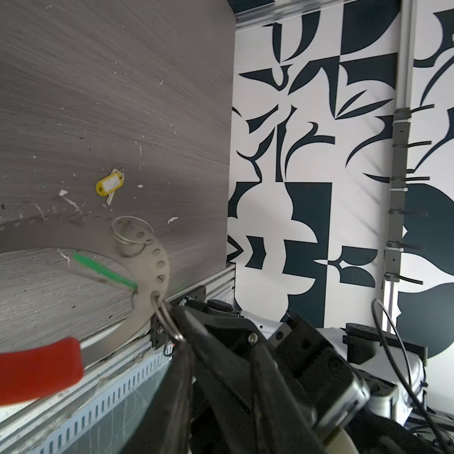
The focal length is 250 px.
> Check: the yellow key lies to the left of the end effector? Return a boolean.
true
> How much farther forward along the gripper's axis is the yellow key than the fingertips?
11.9 in
